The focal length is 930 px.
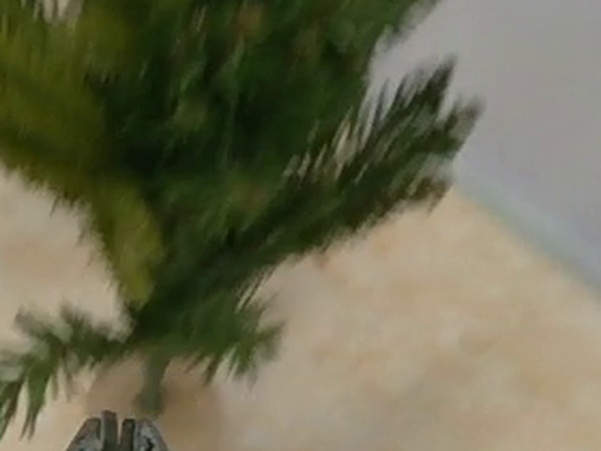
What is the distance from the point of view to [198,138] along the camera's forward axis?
0.859ft

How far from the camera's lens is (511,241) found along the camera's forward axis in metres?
0.681

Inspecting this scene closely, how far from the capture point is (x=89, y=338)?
1.121ft

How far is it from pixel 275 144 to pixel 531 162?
45.1cm

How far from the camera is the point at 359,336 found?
605 millimetres

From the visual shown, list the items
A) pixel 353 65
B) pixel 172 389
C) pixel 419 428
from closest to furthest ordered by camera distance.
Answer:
pixel 353 65
pixel 172 389
pixel 419 428

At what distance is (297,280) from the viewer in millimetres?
632

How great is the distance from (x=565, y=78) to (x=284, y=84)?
42.0cm

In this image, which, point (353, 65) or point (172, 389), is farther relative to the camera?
point (172, 389)

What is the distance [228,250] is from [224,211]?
0.045 metres

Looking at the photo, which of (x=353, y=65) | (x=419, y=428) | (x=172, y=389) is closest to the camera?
(x=353, y=65)

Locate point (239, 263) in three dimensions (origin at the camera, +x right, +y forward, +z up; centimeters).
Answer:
(-2.1, 30.7, -1.3)

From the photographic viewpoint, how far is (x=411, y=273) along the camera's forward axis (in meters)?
0.647

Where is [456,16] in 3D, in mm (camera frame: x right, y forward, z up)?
(104, 691, 144)

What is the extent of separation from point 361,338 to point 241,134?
351 mm

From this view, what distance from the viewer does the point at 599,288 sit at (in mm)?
663

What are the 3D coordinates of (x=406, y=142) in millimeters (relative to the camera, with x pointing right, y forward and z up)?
(35, 334, 28)

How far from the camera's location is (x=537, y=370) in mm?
604

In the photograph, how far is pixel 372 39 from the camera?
0.928ft

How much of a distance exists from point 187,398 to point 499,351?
21.9 cm

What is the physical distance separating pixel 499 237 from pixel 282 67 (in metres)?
0.442
